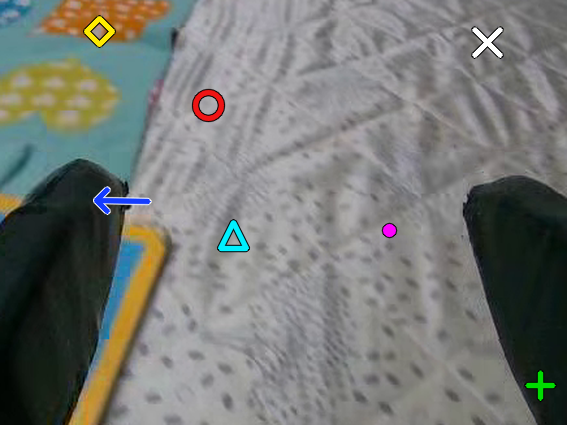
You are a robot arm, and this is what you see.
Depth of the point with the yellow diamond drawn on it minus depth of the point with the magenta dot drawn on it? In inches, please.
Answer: The point with the yellow diamond drawn on it is 6.1 in farther back.
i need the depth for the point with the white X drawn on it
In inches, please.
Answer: The point with the white X drawn on it sits about 24.1 in away.
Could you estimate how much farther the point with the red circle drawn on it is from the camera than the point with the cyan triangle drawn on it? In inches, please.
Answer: Looks like 4.2 in.
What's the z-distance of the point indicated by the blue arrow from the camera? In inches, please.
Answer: 3.3 in from the camera.
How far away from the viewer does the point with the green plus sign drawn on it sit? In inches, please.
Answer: Around 3.3 in.
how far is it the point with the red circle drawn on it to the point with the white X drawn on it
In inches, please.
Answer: 13.7 in
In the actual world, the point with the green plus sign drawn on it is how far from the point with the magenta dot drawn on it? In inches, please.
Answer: Estimated: 12.0 in.
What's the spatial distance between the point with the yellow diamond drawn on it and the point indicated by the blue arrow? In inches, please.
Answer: Just about 20.6 in.
